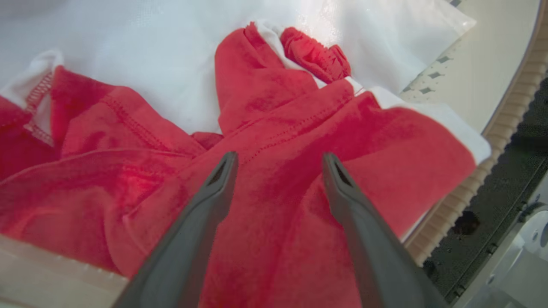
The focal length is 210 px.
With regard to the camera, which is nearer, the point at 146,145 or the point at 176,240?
the point at 176,240

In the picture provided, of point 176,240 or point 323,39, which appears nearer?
point 176,240

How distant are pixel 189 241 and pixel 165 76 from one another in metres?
0.123

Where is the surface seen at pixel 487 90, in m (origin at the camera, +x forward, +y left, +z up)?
(0.116, -0.125, 0.033)

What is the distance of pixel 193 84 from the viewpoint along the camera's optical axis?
0.151m

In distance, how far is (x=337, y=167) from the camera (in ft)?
0.306

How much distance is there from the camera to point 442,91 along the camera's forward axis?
13.8 cm

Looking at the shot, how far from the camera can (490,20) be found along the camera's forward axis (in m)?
0.123

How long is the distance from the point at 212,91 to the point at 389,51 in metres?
0.138

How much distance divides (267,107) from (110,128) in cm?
9.6

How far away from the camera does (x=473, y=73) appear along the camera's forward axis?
0.413 feet

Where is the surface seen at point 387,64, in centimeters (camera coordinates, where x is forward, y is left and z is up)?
(16.0, -8.7, 6.4)

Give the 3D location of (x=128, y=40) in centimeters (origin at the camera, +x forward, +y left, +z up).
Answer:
(12.9, 9.3, 6.8)

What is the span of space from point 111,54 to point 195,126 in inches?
2.64

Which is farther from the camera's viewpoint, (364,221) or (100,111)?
(100,111)

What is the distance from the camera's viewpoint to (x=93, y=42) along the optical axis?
11.9 centimetres

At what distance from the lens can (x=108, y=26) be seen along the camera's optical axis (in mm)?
121

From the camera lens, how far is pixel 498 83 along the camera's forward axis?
0.369 feet

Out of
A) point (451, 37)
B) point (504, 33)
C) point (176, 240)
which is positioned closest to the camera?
point (176, 240)

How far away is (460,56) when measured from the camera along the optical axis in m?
0.136

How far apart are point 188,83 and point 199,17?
4.7 cm

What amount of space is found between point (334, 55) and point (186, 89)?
0.348 ft

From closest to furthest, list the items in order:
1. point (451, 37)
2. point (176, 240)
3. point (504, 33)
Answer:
point (176, 240) < point (504, 33) < point (451, 37)
